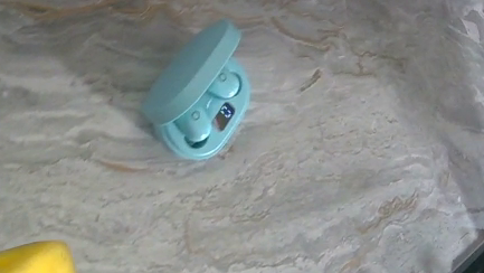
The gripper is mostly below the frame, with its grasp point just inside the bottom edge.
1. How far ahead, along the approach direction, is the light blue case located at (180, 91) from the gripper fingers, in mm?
98 mm.
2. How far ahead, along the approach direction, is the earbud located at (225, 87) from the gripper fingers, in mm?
137 mm.
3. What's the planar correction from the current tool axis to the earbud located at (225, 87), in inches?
1.3 in to the left, 0.8 in down.
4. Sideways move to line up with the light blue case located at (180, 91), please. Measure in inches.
1.8 in to the left.
